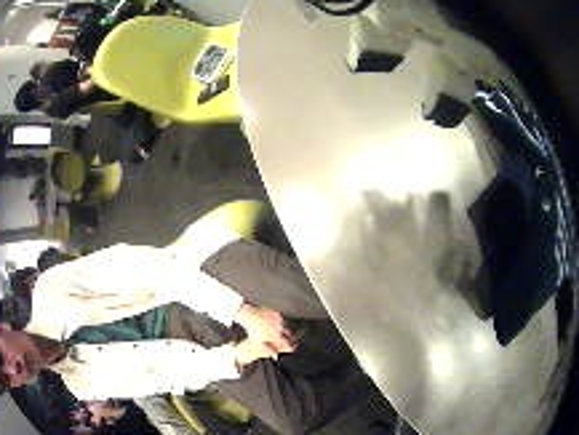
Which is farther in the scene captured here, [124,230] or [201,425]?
[124,230]

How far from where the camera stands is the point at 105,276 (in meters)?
0.339

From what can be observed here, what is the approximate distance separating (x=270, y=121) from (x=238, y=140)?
1.123 m

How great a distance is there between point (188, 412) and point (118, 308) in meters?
0.885

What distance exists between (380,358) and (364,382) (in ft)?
1.941

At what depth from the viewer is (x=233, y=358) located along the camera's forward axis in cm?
40.2

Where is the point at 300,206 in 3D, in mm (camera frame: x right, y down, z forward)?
(10, -10, 199)

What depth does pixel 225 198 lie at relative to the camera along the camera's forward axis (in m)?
1.235

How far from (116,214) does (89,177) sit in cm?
61.2

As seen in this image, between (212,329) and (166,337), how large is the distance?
143 millimetres

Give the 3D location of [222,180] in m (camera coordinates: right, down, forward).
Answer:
(-0.406, -0.252, 1.254)

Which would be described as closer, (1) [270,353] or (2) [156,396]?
(1) [270,353]

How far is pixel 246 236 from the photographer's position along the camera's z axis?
0.605m

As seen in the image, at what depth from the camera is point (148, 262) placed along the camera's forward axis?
411 mm

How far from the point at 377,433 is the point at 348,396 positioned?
2.459 feet

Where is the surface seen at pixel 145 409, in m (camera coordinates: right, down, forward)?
(-0.716, 1.005, 0.533)

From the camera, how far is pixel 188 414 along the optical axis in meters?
0.621

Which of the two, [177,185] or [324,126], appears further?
[177,185]

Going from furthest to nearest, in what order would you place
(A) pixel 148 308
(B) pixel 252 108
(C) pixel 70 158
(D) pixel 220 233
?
(C) pixel 70 158 → (D) pixel 220 233 → (A) pixel 148 308 → (B) pixel 252 108

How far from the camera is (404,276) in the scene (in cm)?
15.8

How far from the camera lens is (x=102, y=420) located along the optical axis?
1.159 ft

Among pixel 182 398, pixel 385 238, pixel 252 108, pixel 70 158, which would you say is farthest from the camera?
pixel 70 158

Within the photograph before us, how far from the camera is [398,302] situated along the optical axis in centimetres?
15.6
